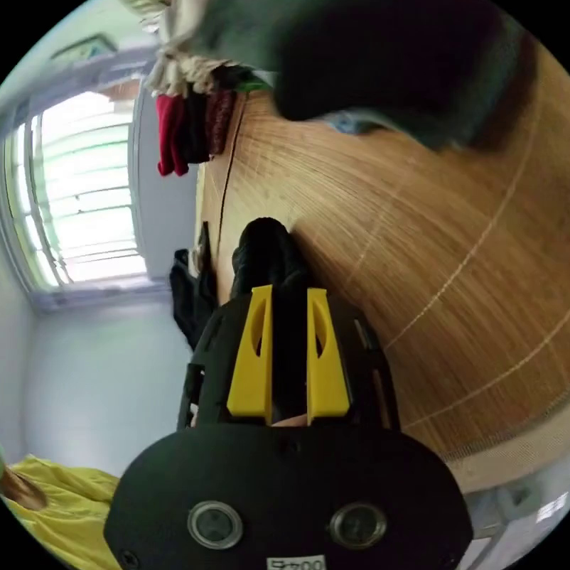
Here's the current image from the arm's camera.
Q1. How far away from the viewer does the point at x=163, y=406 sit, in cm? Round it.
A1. 152 cm from the camera.

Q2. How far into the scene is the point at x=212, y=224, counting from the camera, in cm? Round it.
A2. Roughly 71 cm from the viewpoint.

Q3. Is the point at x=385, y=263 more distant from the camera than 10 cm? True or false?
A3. True.

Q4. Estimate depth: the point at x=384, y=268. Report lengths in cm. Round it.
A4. Approximately 13 cm.

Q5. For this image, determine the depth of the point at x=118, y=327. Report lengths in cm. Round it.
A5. 195 cm, roughly.

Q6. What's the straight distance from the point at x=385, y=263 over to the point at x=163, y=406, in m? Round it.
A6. About 2.24 m, straight-line.

